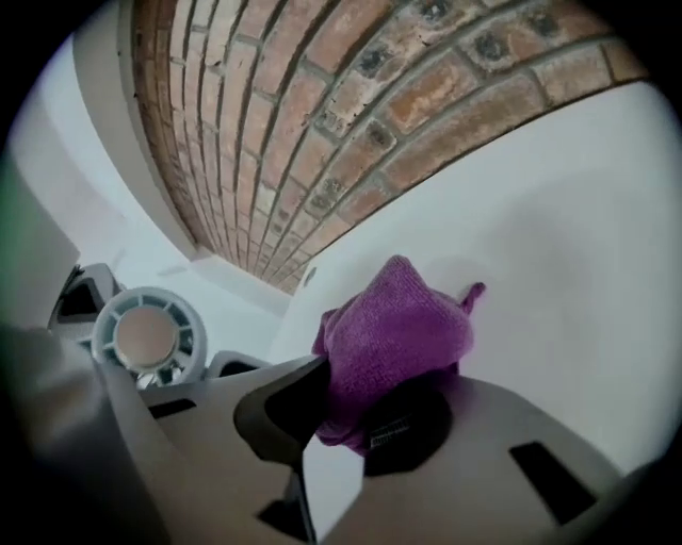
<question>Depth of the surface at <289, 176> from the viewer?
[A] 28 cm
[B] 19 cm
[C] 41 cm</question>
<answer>[A] 28 cm</answer>
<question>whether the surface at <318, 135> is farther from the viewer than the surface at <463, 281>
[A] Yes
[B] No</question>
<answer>[A] Yes</answer>
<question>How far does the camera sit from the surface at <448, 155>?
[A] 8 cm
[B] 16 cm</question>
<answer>[B] 16 cm</answer>
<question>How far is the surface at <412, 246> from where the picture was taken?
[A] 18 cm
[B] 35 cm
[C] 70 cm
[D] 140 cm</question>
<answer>[A] 18 cm</answer>
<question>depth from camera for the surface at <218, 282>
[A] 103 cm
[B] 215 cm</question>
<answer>[A] 103 cm</answer>
